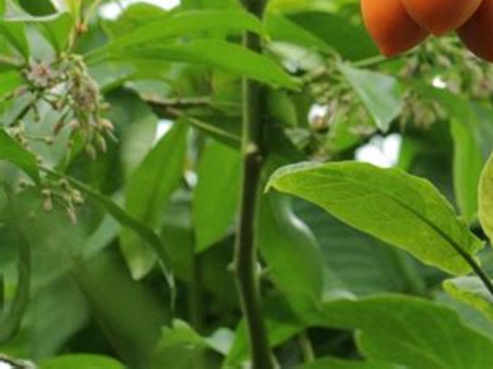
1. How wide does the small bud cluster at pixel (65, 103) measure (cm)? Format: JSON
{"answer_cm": 4.6}
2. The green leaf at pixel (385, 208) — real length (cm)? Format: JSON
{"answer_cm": 9.2}
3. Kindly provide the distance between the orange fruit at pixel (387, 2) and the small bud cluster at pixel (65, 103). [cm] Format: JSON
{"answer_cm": 22.7}
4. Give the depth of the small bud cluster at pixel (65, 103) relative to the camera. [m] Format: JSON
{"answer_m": 1.111}
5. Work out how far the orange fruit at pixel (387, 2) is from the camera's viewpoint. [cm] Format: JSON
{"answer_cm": 95.3}
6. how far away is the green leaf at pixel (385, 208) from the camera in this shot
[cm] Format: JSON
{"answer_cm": 99.2}
